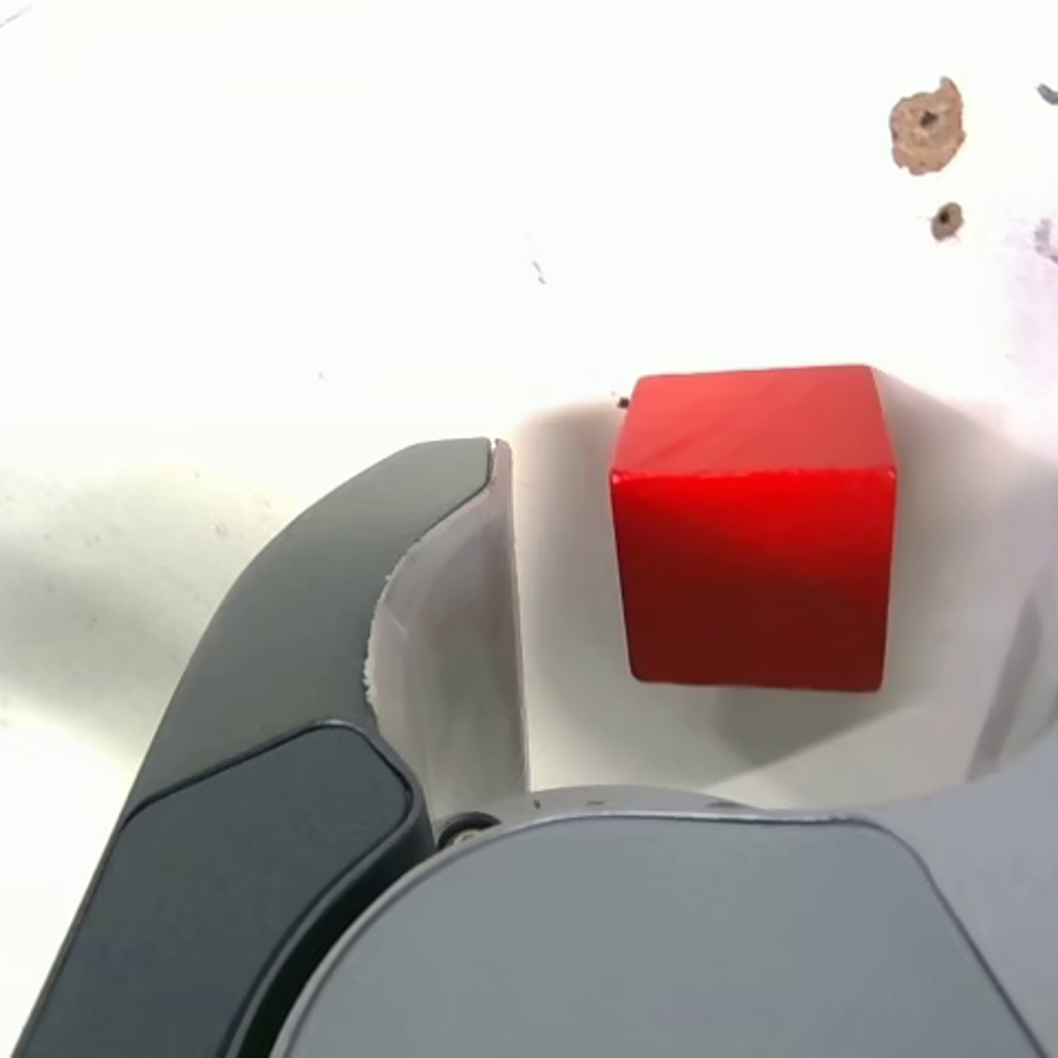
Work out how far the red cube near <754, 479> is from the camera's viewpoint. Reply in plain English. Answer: The red cube near <754, 479> has a depth from the camera of 5 inches.
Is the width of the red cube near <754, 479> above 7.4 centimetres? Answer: no
